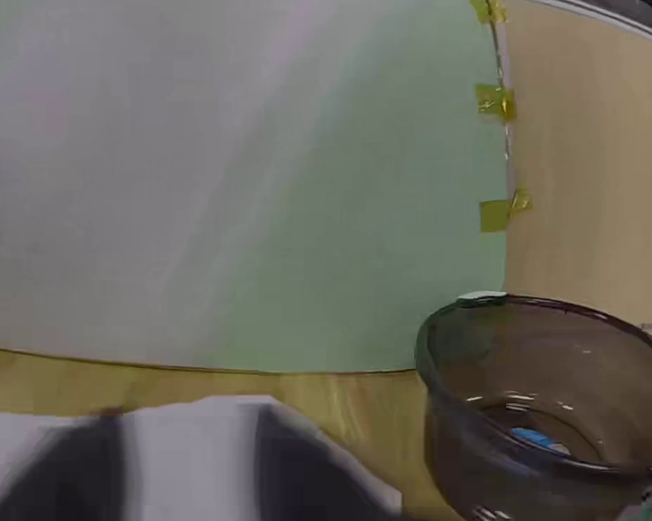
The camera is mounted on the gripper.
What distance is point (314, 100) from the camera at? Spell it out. Twenty-two inches.
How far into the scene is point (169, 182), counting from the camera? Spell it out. Twenty-two inches.
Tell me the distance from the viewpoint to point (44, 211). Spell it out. Twenty inches.
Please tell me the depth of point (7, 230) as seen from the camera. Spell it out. Twenty inches.
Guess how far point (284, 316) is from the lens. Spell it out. Twenty-four inches.
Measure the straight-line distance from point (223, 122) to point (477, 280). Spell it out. Nineteen inches.
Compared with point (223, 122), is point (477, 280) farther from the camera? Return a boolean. True
